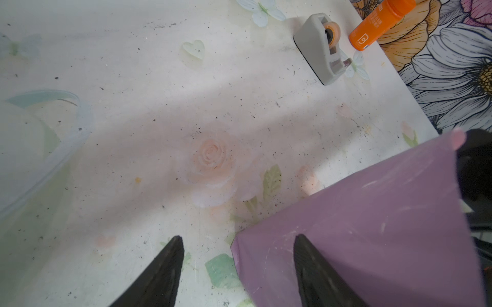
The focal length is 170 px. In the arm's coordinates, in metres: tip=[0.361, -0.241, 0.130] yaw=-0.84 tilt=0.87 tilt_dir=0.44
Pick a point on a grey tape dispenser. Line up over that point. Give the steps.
Grey tape dispenser: at (321, 48)
Going straight down, the gripper lands at: (205, 231)
Error right in the image ≈ 0.193 m
Error up in the image ≈ 0.287 m
Image right, in the arm's axes = (cos(yaw), sin(yaw)) = (cos(-0.84), sin(-0.84)) = (0.667, -0.745)
Image up, in the arm's axes = (-sin(yaw), cos(yaw)) = (0.745, 0.667)
Move = error right × image right + error up × image up = 0.193 × (0.667, -0.745) + 0.287 × (0.745, 0.667) = (0.343, 0.048) m
Target = tip + move = (0.361, -0.241) + (0.343, 0.048) = (0.704, -0.193) m
Distance to move = √(0.343² + 0.048²) = 0.346 m
Lined up before the move (within 0.02 m)? 0.346 ≥ 0.02, so no
